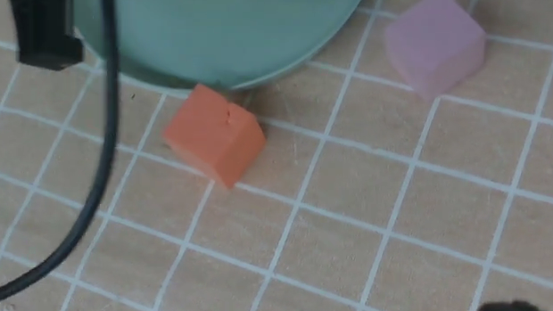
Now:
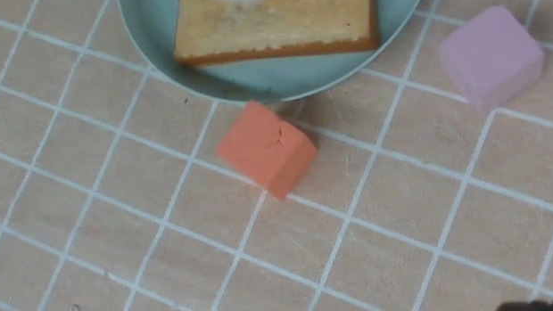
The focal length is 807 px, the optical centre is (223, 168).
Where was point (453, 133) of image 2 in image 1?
[400, 119]
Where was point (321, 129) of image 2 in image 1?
[269, 120]
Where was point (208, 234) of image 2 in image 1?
[153, 225]
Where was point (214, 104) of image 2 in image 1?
[162, 99]
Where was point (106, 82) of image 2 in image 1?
[52, 81]
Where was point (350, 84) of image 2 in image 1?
[298, 76]
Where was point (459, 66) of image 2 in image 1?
[405, 46]
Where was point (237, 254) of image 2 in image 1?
[183, 244]
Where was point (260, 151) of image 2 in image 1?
[209, 131]
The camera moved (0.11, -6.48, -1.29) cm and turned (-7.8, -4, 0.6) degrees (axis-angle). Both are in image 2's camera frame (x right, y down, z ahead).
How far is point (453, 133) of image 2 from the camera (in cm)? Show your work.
In image 1: (400, 119)
Lens distortion: small
Without the rotation = (400, 119) rotated by (7.8, 4, -0.6) degrees = (463, 3)
Disparity in y = 3 - 133 = -130 px
Pixels from centre = 3 - 168 = -165 px
Depth = (focal length * move down - pixels from centre * move ahead) / disparity = (807 * (-6.48) - (-165) * (-1.29)) / (-130) = (-5229.36 - 212.85) / (-130) = -5442.21 / (-130) = 41.9 cm
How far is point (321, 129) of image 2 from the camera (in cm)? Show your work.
In image 1: (269, 120)
Lens distortion: small
Without the rotation = (269, 120) rotated by (7.8, 4, -0.6) degrees = (326, 7)
Disparity in y = 7 - 129 = -122 px
Pixels from centre = 7 - 168 = -161 px
Depth = (focal length * move down - pixels from centre * move ahead) / disparity = (807 * (-6.48) - (-161) * (-1.29)) / (-122) = (-5229.36 - 207.69) / (-122) = -5437.05 / (-122) = 44.6 cm
